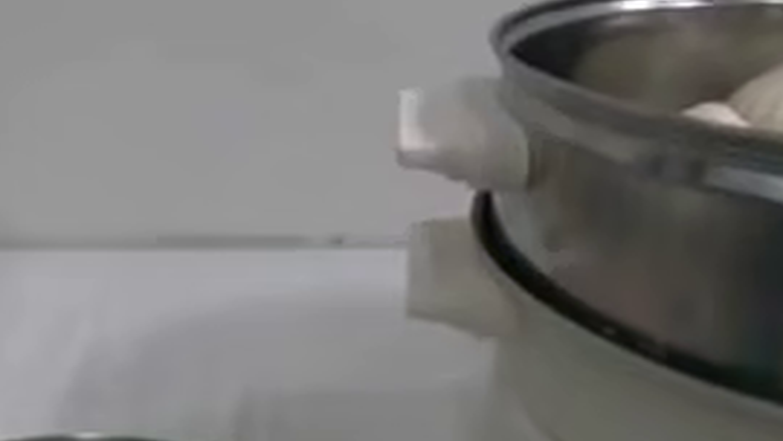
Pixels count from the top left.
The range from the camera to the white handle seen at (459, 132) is 33.5 cm.
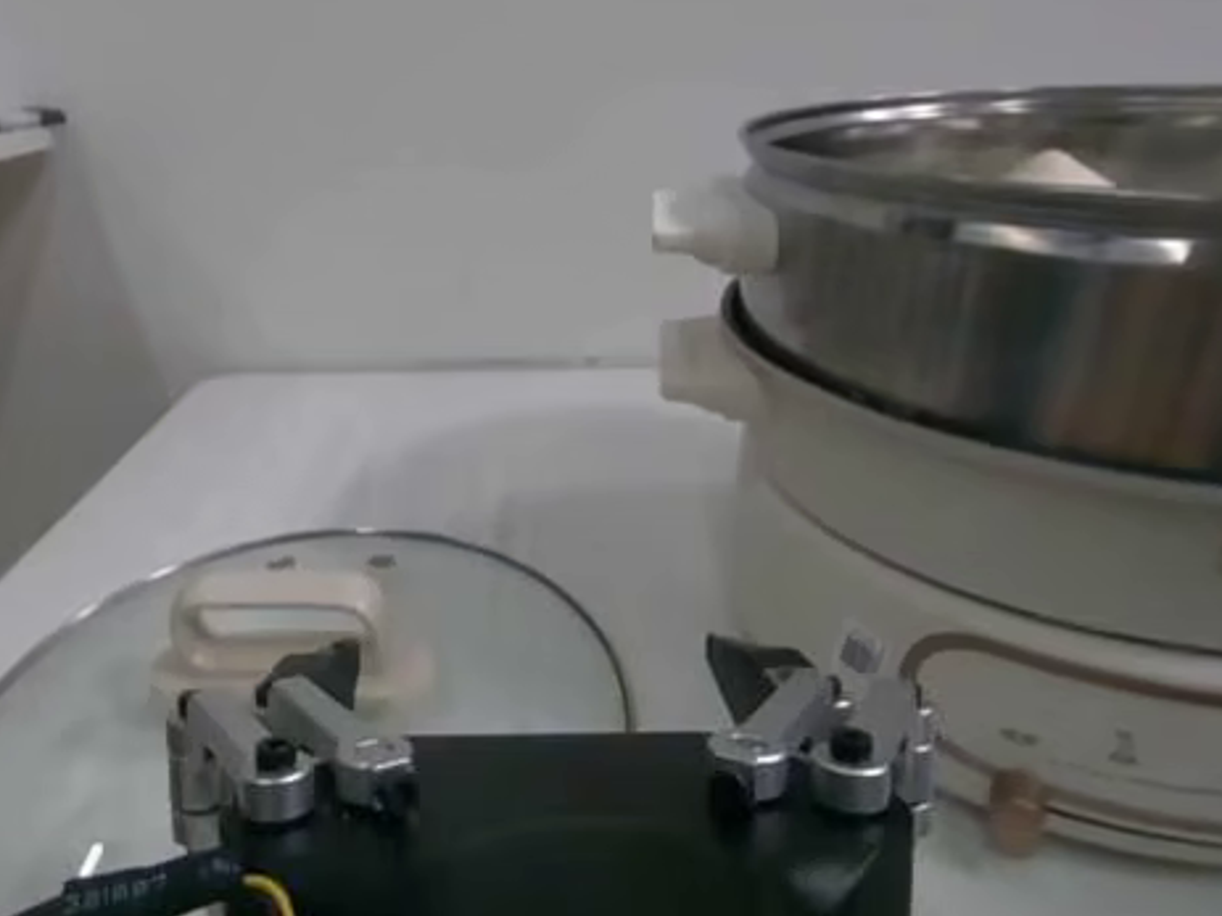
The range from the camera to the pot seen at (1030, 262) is 22.4 cm.
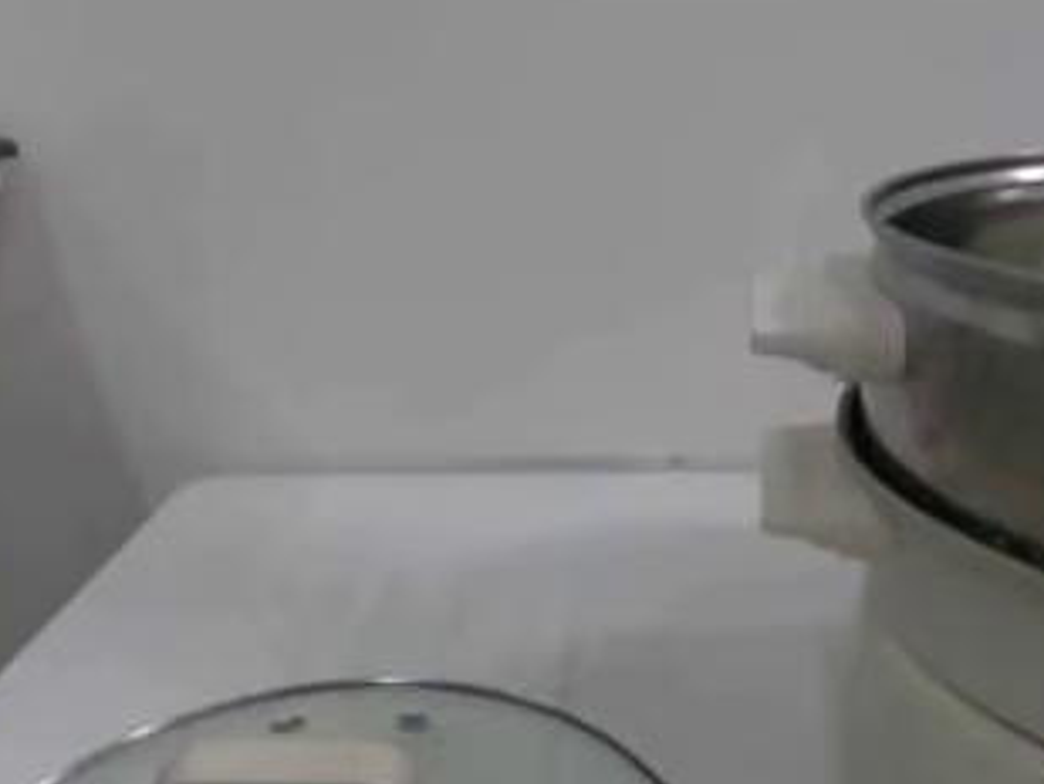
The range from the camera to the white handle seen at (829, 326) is 33.2 cm.
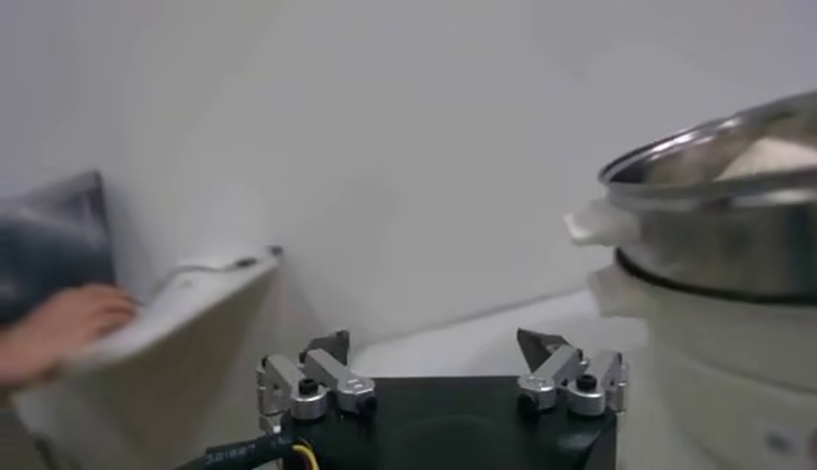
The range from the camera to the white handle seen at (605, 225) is 30.6 cm.
